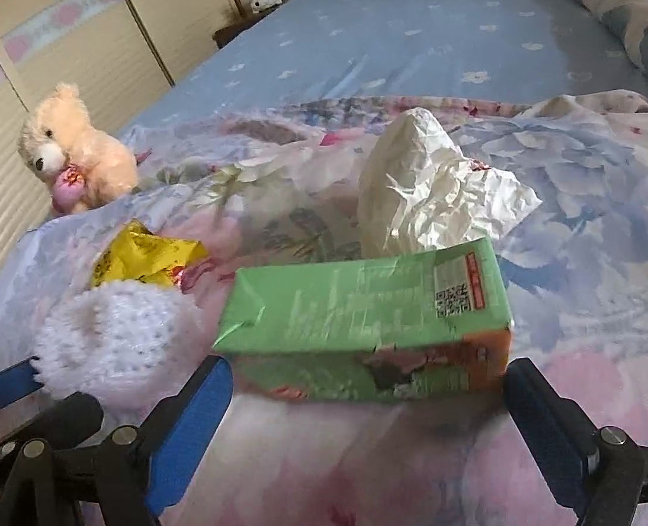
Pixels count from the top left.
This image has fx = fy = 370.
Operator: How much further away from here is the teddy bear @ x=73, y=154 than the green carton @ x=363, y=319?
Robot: About 26.8 cm
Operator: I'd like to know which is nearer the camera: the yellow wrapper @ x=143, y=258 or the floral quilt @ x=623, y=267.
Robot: The floral quilt
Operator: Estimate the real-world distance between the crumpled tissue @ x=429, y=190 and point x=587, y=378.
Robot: About 8.4 cm
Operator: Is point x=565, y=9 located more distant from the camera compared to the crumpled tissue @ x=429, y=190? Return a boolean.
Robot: True
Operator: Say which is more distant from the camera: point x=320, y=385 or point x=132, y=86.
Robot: Point x=132, y=86
